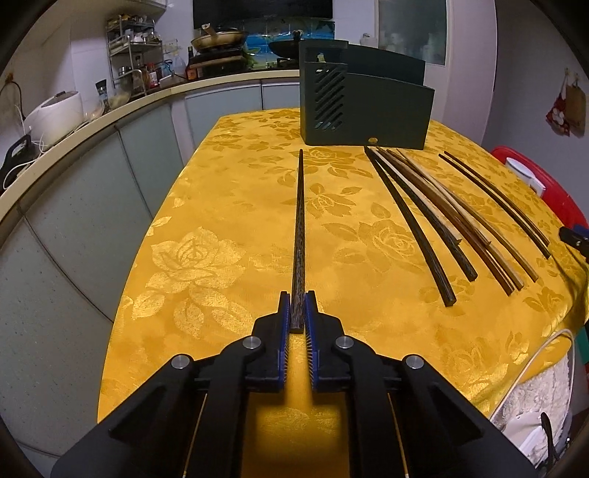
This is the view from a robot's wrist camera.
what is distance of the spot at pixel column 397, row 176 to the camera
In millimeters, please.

Depth: 237 mm.

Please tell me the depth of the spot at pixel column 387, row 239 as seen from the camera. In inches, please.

6.6 in.

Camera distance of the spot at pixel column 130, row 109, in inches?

The spot at pixel column 130, row 109 sits about 19.9 in away.

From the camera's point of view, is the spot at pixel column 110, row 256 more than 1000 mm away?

No.

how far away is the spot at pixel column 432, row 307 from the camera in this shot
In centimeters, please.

Approximately 12.3 cm.

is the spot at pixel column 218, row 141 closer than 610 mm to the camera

Yes.

